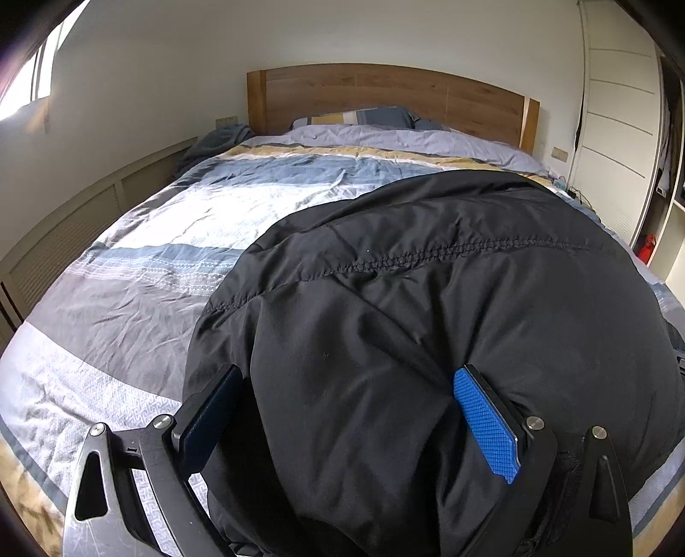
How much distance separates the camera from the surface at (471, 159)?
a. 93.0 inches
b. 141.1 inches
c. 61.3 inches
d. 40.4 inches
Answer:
d
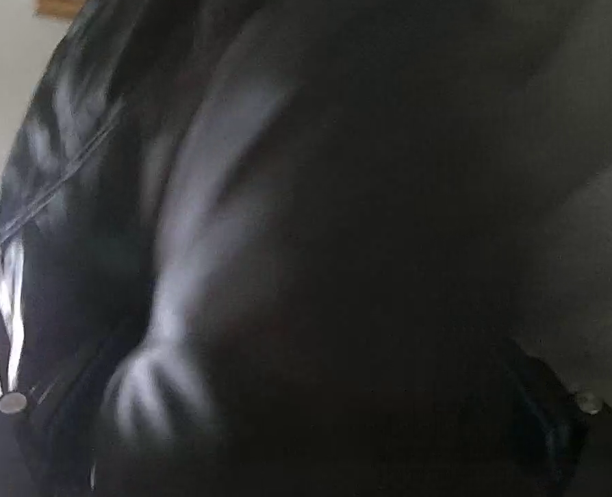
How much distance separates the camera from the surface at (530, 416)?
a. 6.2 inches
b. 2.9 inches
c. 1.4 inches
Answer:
b
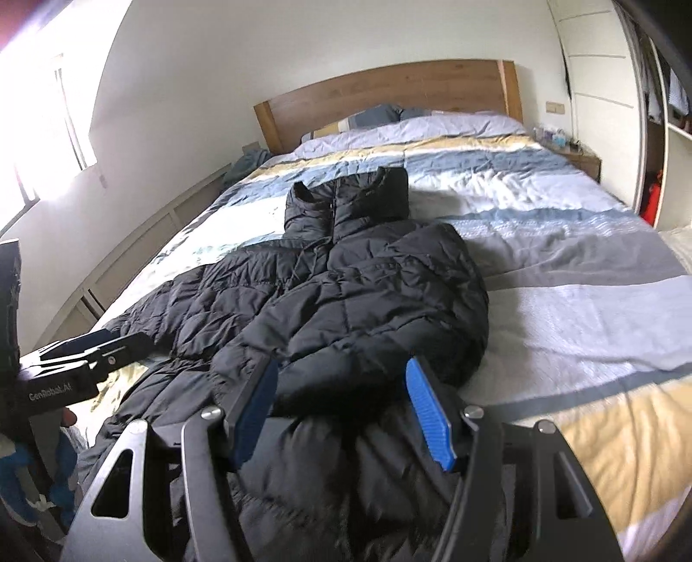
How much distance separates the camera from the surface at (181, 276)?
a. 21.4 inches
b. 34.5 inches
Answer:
a
